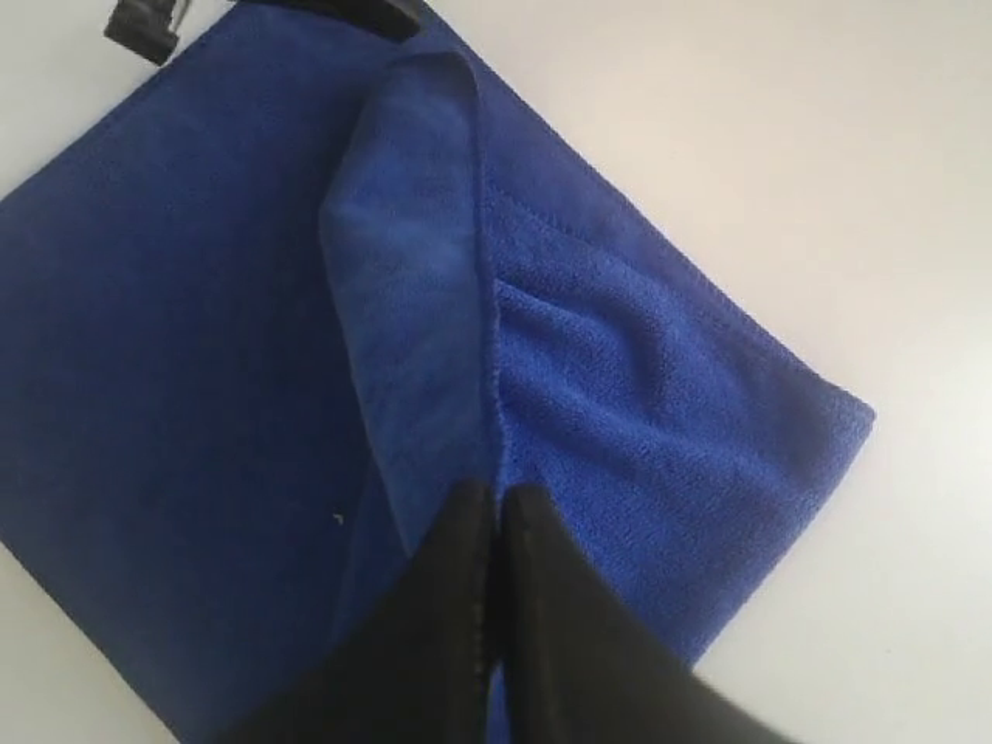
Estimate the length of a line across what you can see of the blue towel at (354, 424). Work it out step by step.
True size: about 28.2 cm
Edges: (126, 677), (588, 165)
Size in the image = sqrt((588 - 126)^2 + (677 - 165)^2) = 690 px
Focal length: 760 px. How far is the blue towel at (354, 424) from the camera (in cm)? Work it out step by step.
Depth = focal length * true size / size in the image = 760 * 28.2 / 690 = 31.1 cm
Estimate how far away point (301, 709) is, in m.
0.062
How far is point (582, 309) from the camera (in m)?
0.324
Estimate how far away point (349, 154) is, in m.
0.324
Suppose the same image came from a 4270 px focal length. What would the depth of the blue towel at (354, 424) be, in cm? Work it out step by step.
Depth = focal length * true size / size in the image = 4270 * 28.2 / 690 = 174.5 cm
